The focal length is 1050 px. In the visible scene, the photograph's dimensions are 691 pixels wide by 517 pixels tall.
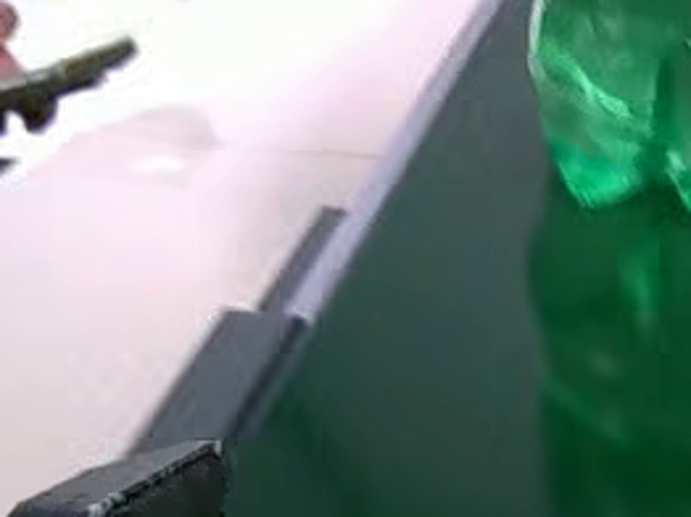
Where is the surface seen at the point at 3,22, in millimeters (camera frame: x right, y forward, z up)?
(-173, 583, 120)

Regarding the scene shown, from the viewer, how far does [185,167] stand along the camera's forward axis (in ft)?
1.285

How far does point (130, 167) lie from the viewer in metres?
0.399

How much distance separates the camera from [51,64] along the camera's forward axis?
1.646ft

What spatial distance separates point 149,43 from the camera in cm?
52.1

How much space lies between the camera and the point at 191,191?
374mm

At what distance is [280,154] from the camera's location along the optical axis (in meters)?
0.389

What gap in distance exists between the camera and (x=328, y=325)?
188mm

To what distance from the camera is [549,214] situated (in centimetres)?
20.6

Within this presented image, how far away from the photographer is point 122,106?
458mm

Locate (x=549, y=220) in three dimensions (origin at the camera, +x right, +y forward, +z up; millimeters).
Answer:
(40, 205, 8)
